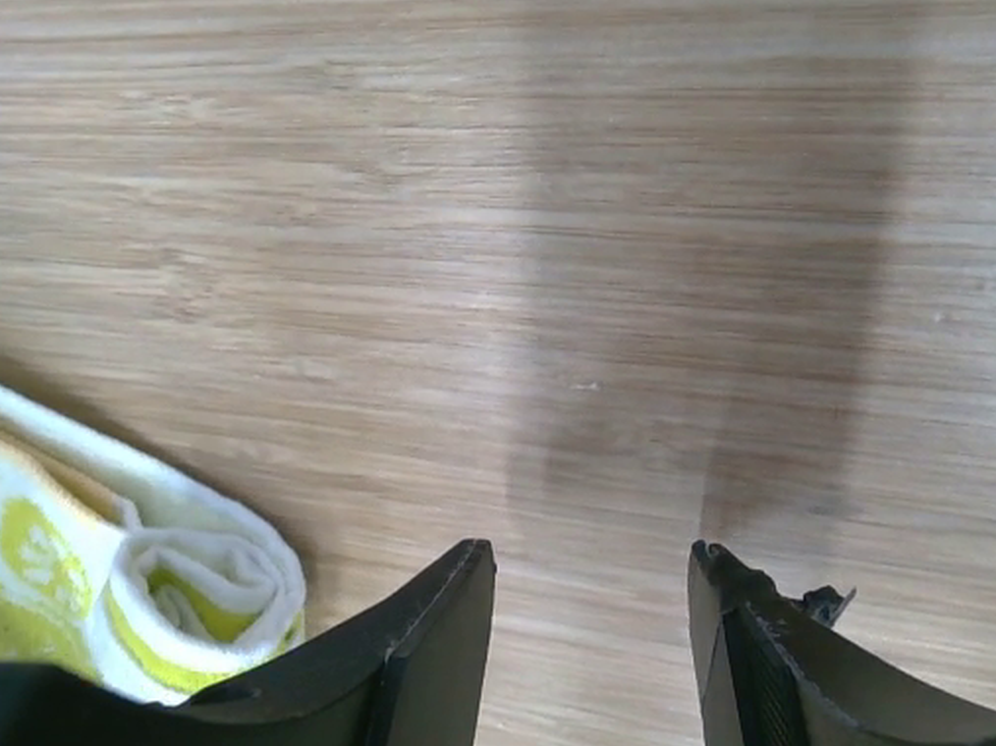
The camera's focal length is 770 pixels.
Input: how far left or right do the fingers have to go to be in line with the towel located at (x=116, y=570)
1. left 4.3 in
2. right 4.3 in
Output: 1. left 4.3 in
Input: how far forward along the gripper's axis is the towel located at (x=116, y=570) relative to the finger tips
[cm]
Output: 1.3 cm.
